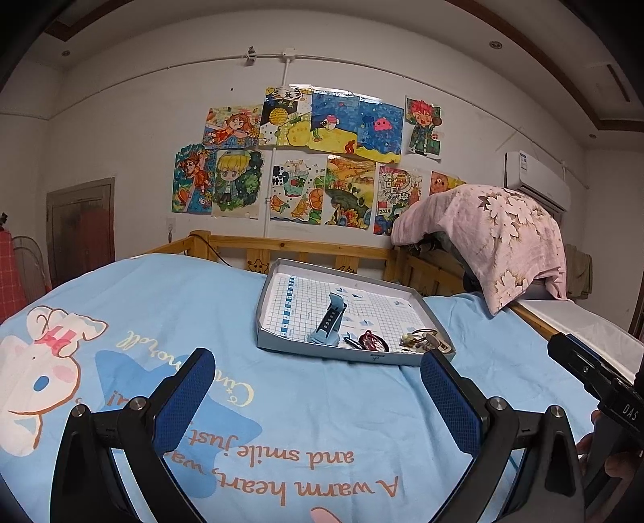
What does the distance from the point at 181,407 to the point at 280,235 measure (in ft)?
3.908

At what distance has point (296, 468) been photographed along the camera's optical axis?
182mm

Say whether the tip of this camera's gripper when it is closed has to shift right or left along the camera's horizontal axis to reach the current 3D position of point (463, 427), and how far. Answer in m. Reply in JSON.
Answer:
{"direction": "right", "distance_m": 0.050}

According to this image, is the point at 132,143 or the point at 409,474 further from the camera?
the point at 132,143

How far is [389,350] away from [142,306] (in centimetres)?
41.1

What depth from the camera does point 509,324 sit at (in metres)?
0.439

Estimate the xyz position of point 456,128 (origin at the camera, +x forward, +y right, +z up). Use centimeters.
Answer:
(109.8, 81.9, 89.8)

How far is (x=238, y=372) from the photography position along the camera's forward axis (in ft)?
0.980

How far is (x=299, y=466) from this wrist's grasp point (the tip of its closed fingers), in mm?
151

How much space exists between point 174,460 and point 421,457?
24.5 cm

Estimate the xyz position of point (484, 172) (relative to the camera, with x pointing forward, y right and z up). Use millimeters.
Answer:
(1188, 1038, 676)

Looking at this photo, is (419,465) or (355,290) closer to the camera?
(419,465)

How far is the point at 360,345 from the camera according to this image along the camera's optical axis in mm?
399

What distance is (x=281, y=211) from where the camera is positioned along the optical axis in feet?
3.893

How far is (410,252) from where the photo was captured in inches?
44.47

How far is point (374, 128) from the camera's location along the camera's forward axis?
42.85 inches

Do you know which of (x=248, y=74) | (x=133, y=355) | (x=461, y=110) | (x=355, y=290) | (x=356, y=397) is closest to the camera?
(x=133, y=355)

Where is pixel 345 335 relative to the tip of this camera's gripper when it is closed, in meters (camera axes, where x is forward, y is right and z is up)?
(0.283, 0.046, -0.059)

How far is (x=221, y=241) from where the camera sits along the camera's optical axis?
45.52 inches

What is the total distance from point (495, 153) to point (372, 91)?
2.938ft

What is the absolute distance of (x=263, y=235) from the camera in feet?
3.986

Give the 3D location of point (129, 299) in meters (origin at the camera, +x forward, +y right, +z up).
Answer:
(0.314, -0.303, -0.030)

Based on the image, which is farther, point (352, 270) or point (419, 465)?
point (352, 270)

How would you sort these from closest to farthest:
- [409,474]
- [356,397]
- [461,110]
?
[409,474] → [356,397] → [461,110]

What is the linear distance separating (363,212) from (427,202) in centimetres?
37.5

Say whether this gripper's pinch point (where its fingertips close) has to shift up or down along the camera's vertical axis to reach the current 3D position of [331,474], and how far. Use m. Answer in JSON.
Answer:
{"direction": "down", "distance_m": 0.144}

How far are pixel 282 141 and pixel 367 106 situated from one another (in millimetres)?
491
